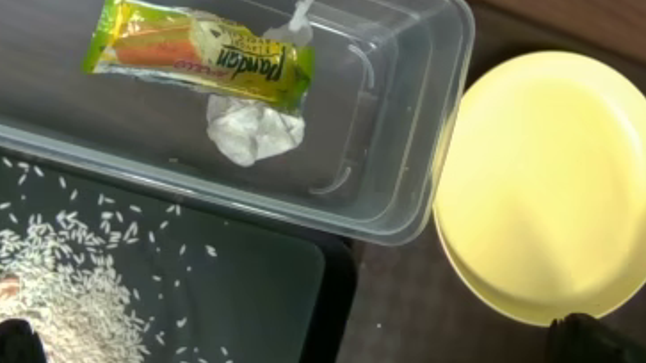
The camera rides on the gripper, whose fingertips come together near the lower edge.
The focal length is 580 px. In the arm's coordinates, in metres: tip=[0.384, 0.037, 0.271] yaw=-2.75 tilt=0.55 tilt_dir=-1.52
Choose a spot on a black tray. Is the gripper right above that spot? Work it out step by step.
Black tray: at (260, 299)
Going straight down, the gripper lands at: (200, 223)
Offset right in the image ≈ 0.040 m
Offset up in the image ≈ -0.050 m
Image right, in the arm's axes = (cos(yaw), sin(yaw)) = (cos(-2.75), sin(-2.75)) = (-0.924, -0.382)
Image up, in the arm's axes = (-sin(yaw), cos(yaw)) = (0.382, -0.924)
Move = offset right × image right + offset up × image up = 0.040 × (-0.924, -0.382) + (-0.050) × (0.382, -0.924) = (-0.056, 0.031) m
Goal = tip + move = (0.384, 0.037) + (-0.056, 0.031) = (0.328, 0.068) m
Length of the move = √((-0.056)² + 0.031²) = 0.064 m
Lined up (within 0.02 m)? 0.064 ≥ 0.02, so no
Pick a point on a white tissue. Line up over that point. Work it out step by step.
White tissue: at (253, 132)
Going straight down, the gripper lands at: (200, 223)
Offset right in the image ≈ 0.028 m
Offset up in the image ≈ 0.055 m
Image right, in the arm's axes = (cos(yaw), sin(yaw)) = (cos(-2.75), sin(-2.75)) = (-0.924, -0.382)
Image up, in the arm's axes = (-sin(yaw), cos(yaw)) = (0.382, -0.924)
Move = offset right × image right + offset up × image up = 0.028 × (-0.924, -0.382) + 0.055 × (0.382, -0.924) = (-0.005, -0.062) m
Goal = tip + move = (0.384, 0.037) + (-0.005, -0.062) = (0.379, -0.025) m
Length of the move = √((-0.005)² + (-0.062)²) = 0.062 m
Lined up before moving (within 0.02 m)? 0.062 ≥ 0.02, so no
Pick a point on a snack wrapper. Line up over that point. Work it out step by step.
Snack wrapper: at (173, 45)
Going straight down, the gripper lands at: (200, 223)
Offset right in the image ≈ -0.019 m
Offset up in the image ≈ 0.106 m
Image right, in the arm's axes = (cos(yaw), sin(yaw)) = (cos(-2.75), sin(-2.75)) = (-0.924, -0.382)
Image up, in the arm's axes = (-sin(yaw), cos(yaw)) = (0.382, -0.924)
Move = offset right × image right + offset up × image up = -0.019 × (-0.924, -0.382) + 0.106 × (0.382, -0.924) = (0.058, -0.091) m
Goal = tip + move = (0.384, 0.037) + (0.058, -0.091) = (0.442, -0.054) m
Length of the move = √(0.058² + (-0.091)²) = 0.108 m
Lined up before moving (within 0.02 m)? 0.108 ≥ 0.02, so no
